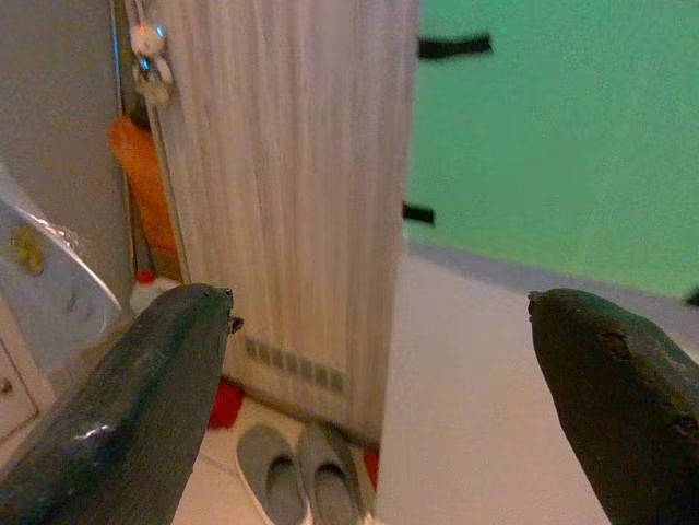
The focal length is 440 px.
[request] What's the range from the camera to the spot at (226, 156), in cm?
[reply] Its depth is about 77.1 cm.
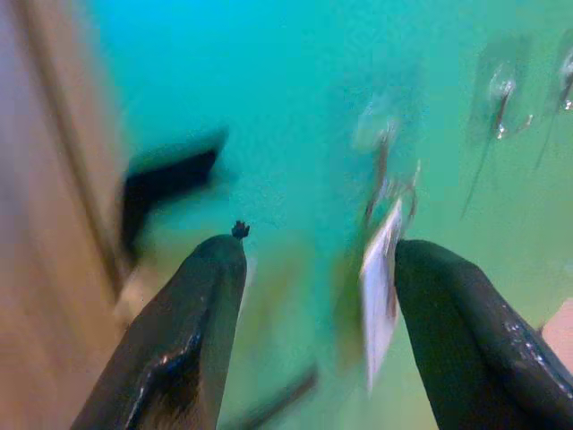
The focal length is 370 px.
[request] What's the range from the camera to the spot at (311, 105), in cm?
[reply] Its depth is about 13.3 cm.
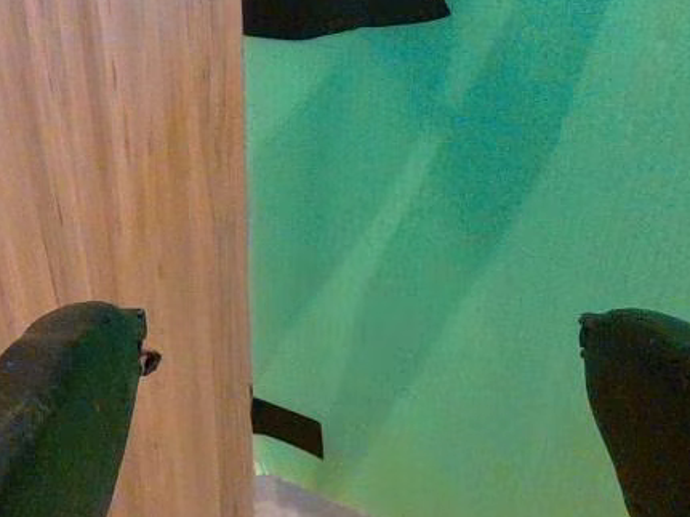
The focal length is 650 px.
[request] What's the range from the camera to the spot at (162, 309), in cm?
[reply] Its depth is about 51.1 cm.
